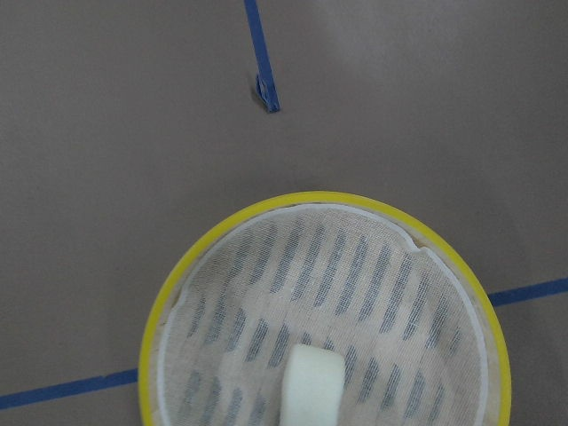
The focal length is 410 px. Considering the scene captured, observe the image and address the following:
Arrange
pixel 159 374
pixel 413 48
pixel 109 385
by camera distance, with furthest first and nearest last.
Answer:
1. pixel 413 48
2. pixel 109 385
3. pixel 159 374

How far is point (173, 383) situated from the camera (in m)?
0.272

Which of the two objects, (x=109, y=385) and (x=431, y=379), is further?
(x=109, y=385)

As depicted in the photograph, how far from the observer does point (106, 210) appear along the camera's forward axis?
340 mm

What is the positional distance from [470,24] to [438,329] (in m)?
0.260

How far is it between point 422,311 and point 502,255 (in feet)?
0.310

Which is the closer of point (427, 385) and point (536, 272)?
point (427, 385)

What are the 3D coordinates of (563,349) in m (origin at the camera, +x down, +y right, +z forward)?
(0.104, 0.216, 0.318)

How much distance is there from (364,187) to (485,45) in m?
0.163

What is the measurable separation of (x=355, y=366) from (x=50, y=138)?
12.11 inches

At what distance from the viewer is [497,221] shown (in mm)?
332

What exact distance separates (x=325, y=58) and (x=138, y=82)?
162mm

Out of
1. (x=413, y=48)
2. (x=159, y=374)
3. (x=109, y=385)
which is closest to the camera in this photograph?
(x=159, y=374)

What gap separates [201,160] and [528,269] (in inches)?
10.97

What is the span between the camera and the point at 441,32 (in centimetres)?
35.5

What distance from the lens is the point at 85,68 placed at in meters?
0.359

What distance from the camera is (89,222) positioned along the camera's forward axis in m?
0.339

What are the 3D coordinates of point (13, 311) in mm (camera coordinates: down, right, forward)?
(78, -219, 333)

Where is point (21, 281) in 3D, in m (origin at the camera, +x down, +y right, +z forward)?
(0.054, -0.214, 0.335)

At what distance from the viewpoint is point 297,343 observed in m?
0.289

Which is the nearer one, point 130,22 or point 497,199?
point 497,199

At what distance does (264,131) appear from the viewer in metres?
0.346

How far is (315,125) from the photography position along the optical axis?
1.136ft
